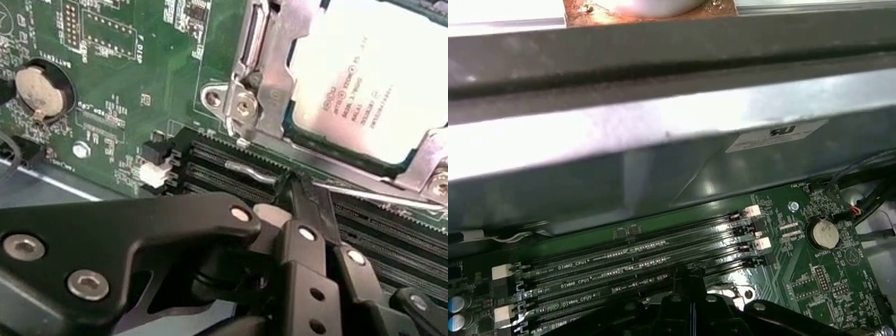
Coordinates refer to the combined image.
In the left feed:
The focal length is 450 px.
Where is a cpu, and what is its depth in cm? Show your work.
Position in the image: (391, 75)
Edge pixels: (345, 148), (405, 8)
Span in pixels = √((405 − 345)² + (148 − 8)²) = 152 px
Actual span ≈ 4.4 cm
Distance = focal length × actual span ÷ span in pixels = 450 × 4.4 ÷ 152 = 13.0 cm
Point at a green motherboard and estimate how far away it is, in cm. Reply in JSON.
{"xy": [123, 30], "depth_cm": 15.0}
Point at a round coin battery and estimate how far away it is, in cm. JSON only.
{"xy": [36, 89], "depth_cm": 16.9}
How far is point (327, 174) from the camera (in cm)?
16.2
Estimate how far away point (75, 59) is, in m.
0.163
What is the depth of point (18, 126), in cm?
19.4
